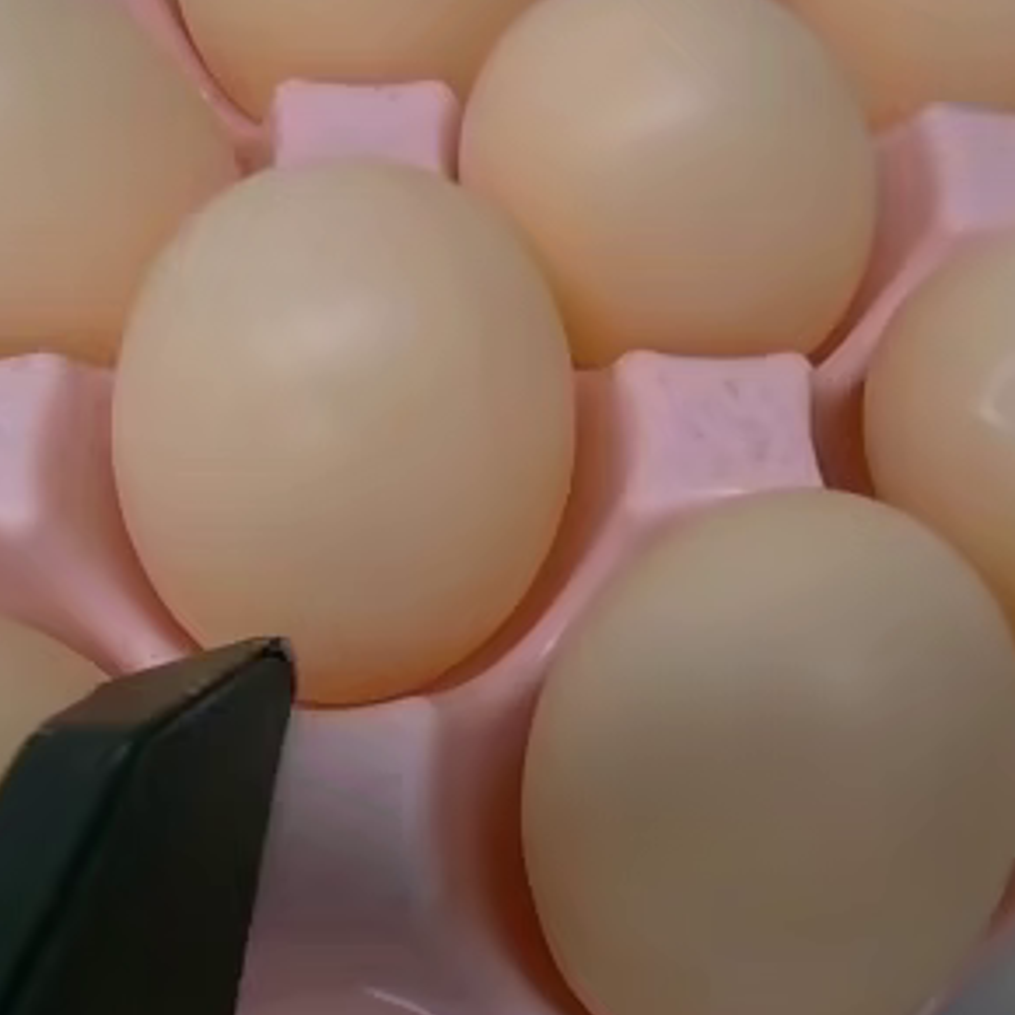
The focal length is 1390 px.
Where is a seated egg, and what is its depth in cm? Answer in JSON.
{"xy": [775, 775], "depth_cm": 9.1}
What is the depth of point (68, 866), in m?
0.066
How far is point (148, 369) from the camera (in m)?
0.103
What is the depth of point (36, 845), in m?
0.067
